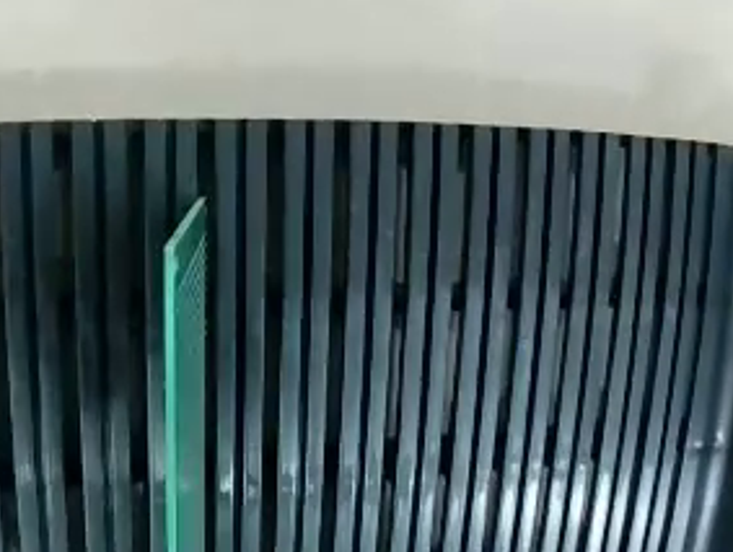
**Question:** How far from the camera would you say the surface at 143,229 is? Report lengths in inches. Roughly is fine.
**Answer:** About 8 inches.

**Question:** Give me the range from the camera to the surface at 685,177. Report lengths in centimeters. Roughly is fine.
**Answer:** About 25 centimeters.

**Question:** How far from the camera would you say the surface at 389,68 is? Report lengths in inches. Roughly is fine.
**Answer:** About 9 inches.

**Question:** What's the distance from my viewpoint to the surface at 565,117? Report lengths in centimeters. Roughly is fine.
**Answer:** About 26 centimeters.

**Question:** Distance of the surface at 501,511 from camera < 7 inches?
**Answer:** No.

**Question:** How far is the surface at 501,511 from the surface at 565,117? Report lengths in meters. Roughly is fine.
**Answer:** About 0.11 meters.

